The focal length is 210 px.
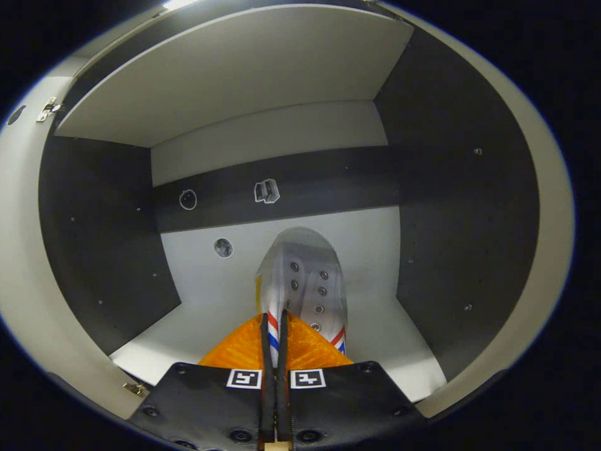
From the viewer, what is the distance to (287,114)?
31.3 cm

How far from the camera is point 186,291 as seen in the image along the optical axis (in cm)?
38.3

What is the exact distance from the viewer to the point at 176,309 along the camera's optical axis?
1.177 ft

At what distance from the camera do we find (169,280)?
0.370 metres

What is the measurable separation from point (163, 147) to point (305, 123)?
0.312 meters

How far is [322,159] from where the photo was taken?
32.3cm

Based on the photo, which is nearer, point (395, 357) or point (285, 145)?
point (395, 357)

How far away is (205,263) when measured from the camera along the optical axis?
1.204 feet

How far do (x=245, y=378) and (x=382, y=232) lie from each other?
0.328 m

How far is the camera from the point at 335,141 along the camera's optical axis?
31.6cm

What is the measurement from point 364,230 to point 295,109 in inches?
10.78

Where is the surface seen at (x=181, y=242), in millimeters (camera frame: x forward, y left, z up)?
(364, 249, -41)

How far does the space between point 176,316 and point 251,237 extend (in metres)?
0.263

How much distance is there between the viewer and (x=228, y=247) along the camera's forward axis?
35.7cm

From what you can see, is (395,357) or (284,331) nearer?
(284,331)

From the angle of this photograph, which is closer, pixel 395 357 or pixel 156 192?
pixel 395 357

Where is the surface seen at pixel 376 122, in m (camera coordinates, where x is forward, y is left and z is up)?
(0.302, -0.146, 0.211)
